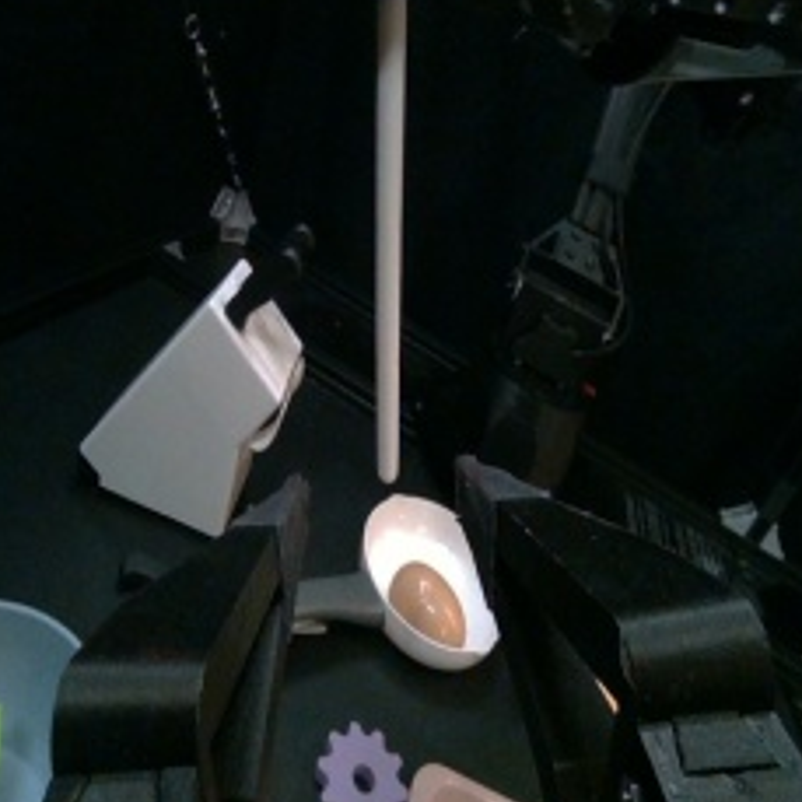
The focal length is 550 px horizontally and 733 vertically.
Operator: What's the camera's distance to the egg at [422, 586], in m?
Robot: Close to 0.411 m.
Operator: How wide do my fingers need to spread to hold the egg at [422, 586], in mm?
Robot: Looks like 37 mm.
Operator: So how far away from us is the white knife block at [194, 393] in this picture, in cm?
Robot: Roughly 38.2 cm.
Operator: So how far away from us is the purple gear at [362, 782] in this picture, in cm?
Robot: Roughly 33.0 cm.
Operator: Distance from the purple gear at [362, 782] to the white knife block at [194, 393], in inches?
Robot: Around 8.6 in, point to point.
